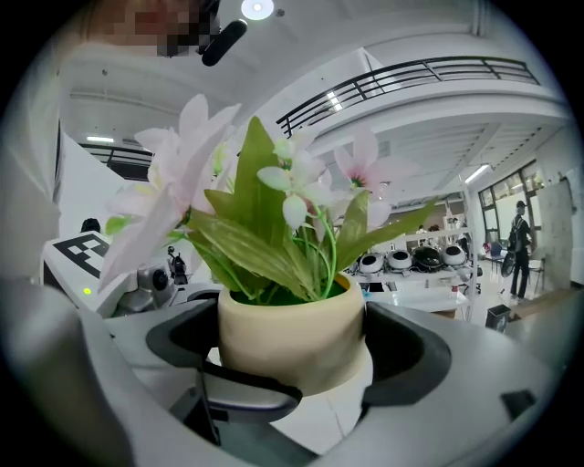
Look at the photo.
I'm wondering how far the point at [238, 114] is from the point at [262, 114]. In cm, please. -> My estimate is 67.9 cm.
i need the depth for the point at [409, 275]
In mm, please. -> 1126 mm from the camera.
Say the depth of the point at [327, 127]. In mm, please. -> That's 1472 mm.
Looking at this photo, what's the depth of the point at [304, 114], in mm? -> About 1984 mm.
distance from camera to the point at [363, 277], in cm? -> 147.5 cm from the camera.
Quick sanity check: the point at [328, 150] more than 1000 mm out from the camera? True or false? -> True.
